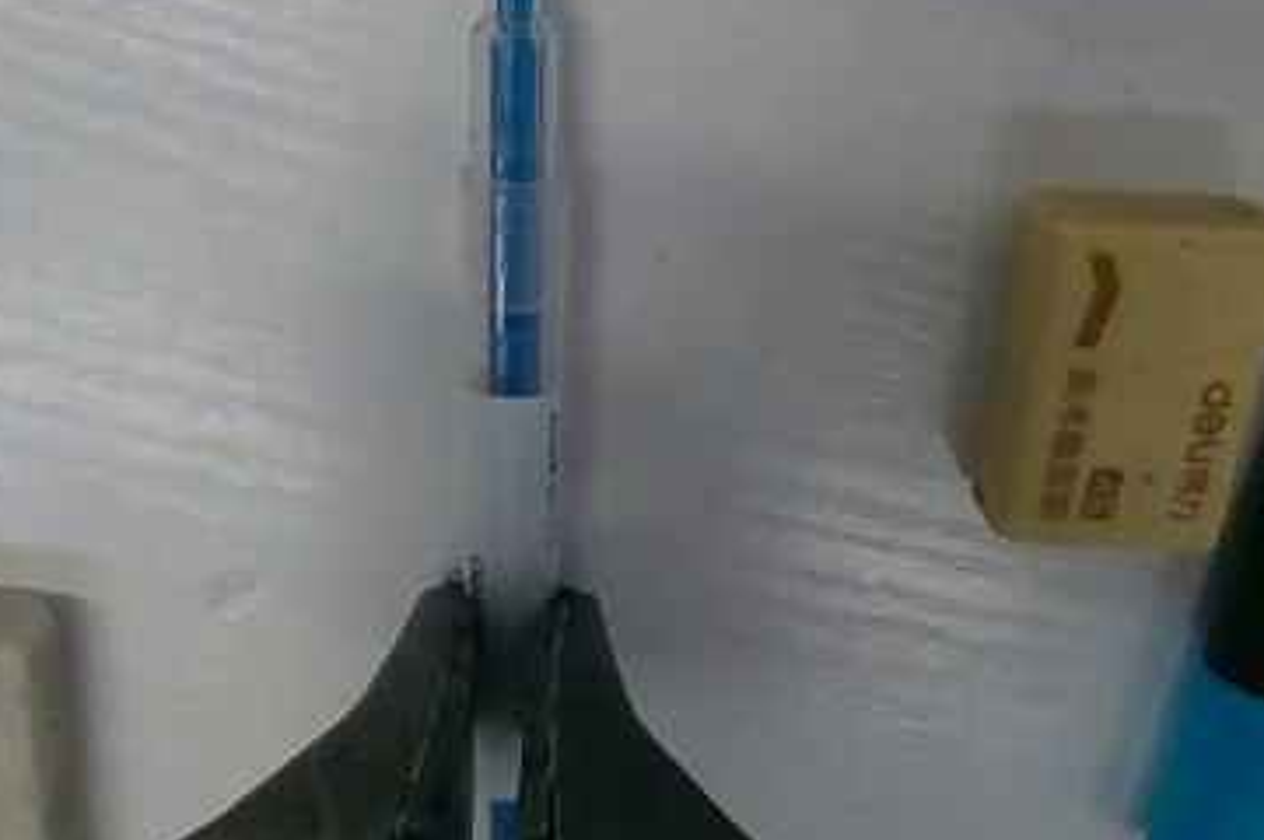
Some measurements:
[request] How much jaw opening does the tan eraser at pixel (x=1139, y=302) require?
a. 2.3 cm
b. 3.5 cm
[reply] a. 2.3 cm
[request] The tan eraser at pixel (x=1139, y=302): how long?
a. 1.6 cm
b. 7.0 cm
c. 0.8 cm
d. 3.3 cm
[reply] d. 3.3 cm
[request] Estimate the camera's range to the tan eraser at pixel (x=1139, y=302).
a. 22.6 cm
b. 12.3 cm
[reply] b. 12.3 cm
